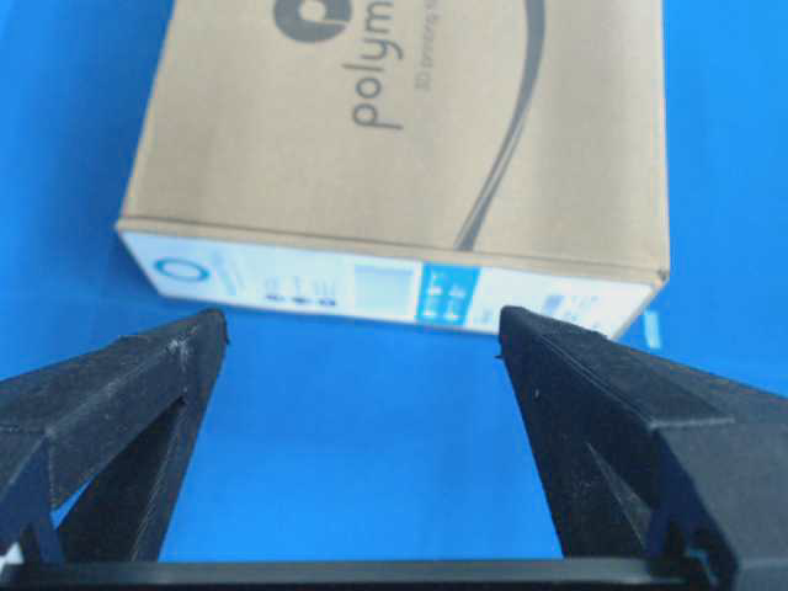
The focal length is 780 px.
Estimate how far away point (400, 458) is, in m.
0.327
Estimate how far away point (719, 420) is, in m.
0.099
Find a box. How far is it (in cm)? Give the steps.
Pixel: (406, 161)
Opposite edges: (133, 168), (666, 168)
Size in the image = 666 - 133 = 533 px
Real size ≈ 19.9 cm
Depth = focal length * real size / size in the image = 780 * 19.9 / 533 = 29.1 cm
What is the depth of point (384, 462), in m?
0.327
